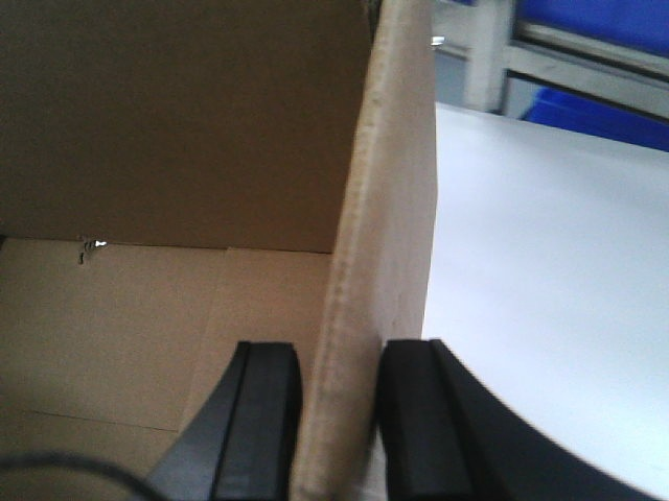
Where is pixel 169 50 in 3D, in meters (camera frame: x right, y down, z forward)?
(-0.066, -0.073, 0.211)

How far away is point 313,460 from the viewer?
0.074m

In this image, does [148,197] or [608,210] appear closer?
[148,197]

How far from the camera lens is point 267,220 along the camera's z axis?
0.325m

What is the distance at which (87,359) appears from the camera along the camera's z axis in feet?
1.191

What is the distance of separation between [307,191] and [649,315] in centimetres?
39.6

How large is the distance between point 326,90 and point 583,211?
465mm

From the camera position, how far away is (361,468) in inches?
3.62

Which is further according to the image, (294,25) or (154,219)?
(154,219)

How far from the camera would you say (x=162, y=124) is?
256mm

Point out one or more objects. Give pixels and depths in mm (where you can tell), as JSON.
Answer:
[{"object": "shelf", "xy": [585, 71]}, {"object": "white counter", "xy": [544, 261], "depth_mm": 556}]

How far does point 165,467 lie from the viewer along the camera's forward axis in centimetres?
7.3

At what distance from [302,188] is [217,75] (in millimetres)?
98

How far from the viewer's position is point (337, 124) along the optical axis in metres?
0.242

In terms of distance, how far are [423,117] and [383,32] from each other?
0.068 metres

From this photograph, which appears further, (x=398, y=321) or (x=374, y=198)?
(x=398, y=321)

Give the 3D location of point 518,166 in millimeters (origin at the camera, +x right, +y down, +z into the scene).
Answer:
(222, -78, 629)

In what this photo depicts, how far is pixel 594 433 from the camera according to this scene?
457 mm
